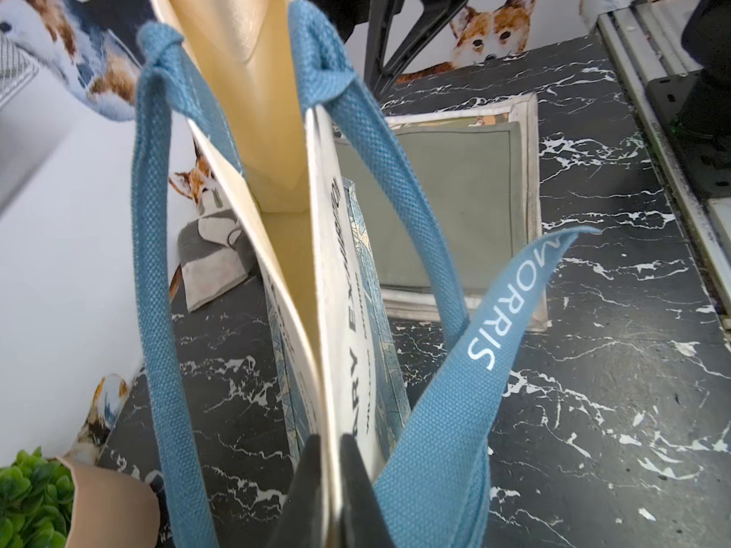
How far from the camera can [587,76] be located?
53.4 centimetres

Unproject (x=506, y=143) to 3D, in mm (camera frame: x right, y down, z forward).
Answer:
(188, -168, 456)

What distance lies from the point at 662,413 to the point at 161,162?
40.5cm

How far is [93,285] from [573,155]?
0.705 meters

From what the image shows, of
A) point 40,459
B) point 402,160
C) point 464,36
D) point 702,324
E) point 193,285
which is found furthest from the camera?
point 464,36

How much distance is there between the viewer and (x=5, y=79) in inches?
10.50

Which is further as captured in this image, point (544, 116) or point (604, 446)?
point (544, 116)

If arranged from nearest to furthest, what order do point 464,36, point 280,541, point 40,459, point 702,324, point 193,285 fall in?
point 280,541
point 40,459
point 702,324
point 193,285
point 464,36

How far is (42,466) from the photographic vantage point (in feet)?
0.893

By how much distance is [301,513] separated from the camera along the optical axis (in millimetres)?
64

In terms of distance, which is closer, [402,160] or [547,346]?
[402,160]

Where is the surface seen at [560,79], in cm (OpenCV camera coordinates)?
(31.0, -29.3, 54.5)

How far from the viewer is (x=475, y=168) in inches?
17.61

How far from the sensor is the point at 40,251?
0.376m

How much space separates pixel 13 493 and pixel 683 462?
0.564m

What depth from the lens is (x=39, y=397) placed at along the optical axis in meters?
0.369

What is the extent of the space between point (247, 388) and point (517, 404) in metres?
0.317

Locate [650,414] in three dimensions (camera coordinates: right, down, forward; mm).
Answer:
(244, 114, 304)

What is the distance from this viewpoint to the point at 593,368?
0.331 metres

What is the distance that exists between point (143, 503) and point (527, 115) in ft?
2.235

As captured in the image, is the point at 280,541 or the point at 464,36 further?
the point at 464,36

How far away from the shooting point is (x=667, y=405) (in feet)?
1.000

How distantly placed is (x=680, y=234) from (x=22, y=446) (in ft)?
2.602
